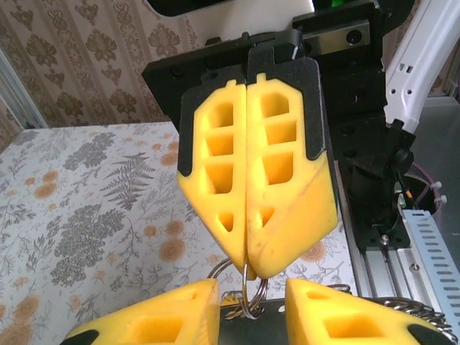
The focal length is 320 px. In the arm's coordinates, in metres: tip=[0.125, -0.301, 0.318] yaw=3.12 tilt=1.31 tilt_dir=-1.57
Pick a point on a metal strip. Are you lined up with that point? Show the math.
Metal strip: at (454, 299)
Where the gripper would land if it went straight down: (252, 293)
Gap right in the picture ≈ 0.216 m
Gap up in the picture ≈ 0.144 m
Picture right, in the arm's axes = (cos(yaw), sin(yaw)) = (cos(3.12), sin(3.12)) = (-1.000, 0.022)
Picture up, in the arm's axes = (-sin(yaw), cos(yaw)) = (-0.022, -1.000)
Move = gap right · picture right + gap up · picture up = 0.216 · (-1.000, 0.022) + 0.144 · (-0.022, -1.000) = (-0.219, -0.139) m
Goal = tip + move = (0.125, -0.301) + (-0.219, -0.139) = (-0.094, -0.440) m
Distance to move = √((-0.219)² + (-0.139)²) = 0.259 m
Lined up (within 0.02 m)? 0.259 ≥ 0.02, so no
